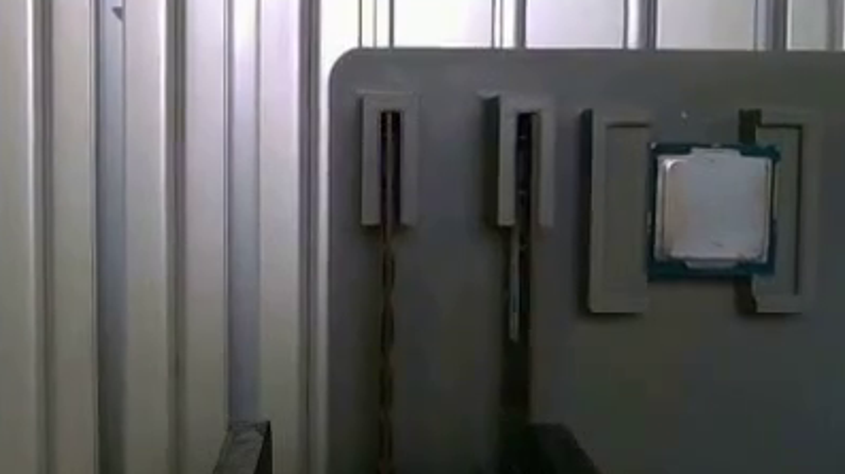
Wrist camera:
[request] What width must the gripper clear to close on the square processor chip? Answer in metres.
[reply] 0.034
[request] Range to the square processor chip? Answer in metres.
[reply] 0.230
